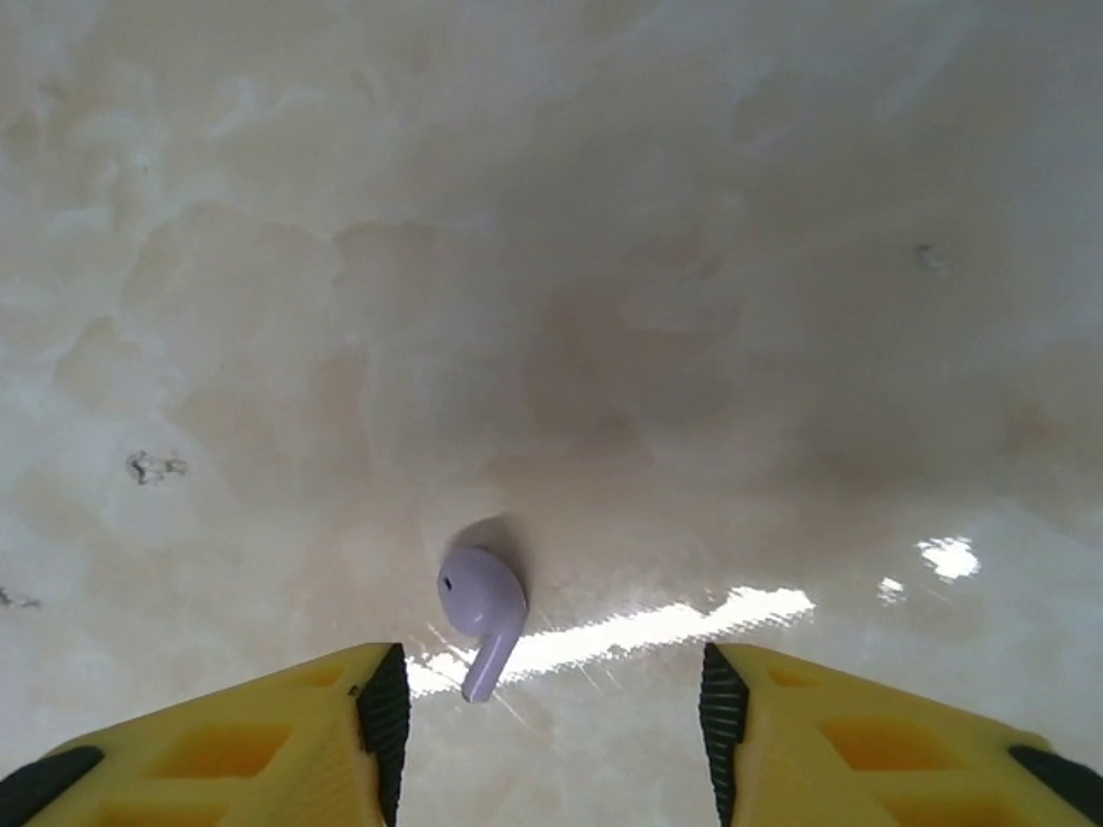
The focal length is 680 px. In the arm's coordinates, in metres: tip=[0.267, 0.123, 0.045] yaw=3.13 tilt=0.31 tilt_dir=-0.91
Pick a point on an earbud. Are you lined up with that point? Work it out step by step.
Earbud: pixel (485, 602)
Where the gripper would land: (592, 567)
Offset right in the image ~ -0.019 m
Offset up in the image ~ -0.005 m
Image right, in the arm's axes = (cos(yaw), sin(yaw)) = (cos(3.13), sin(3.13)) = (-1.000, 0.012)
Image up, in the arm's axes = (-sin(yaw), cos(yaw)) = (-0.012, -1.000)
Move = offset right * image right + offset up * image up = -0.019 * (-1.000, 0.012) + (-0.005) * (-0.012, -1.000) = (0.019, 0.005) m
New position = tip + move = (0.267, 0.123) + (0.019, 0.005) = (0.286, 0.128) m
Distance to move = sqrt(0.019**2 + 0.005**2) = 0.01965 m
Lined up (within 0.02 m)? 0.01965 < 0.02, so yes
